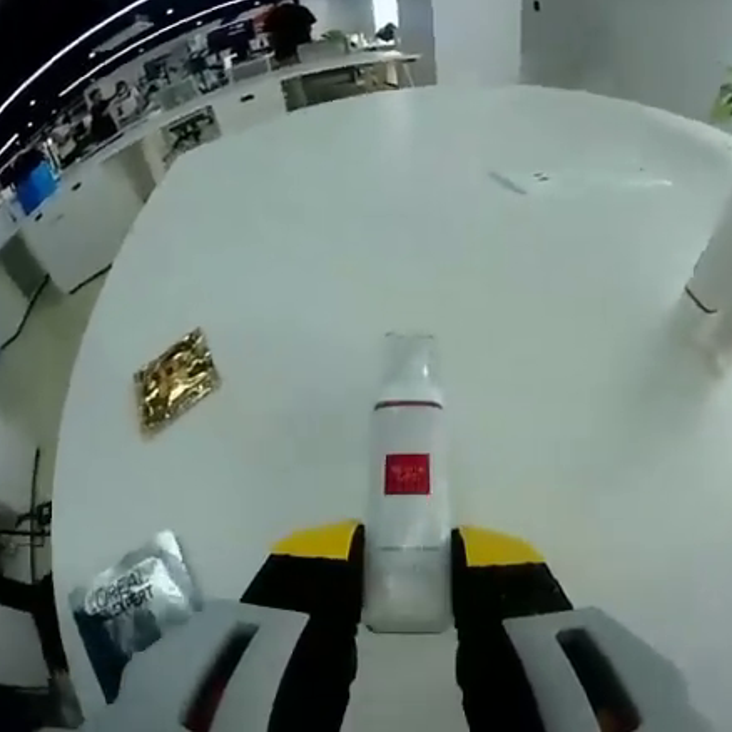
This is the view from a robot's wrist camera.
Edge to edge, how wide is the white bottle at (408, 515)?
It measures about 0.024 m.
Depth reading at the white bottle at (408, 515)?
Somewhere near 0.101 m.
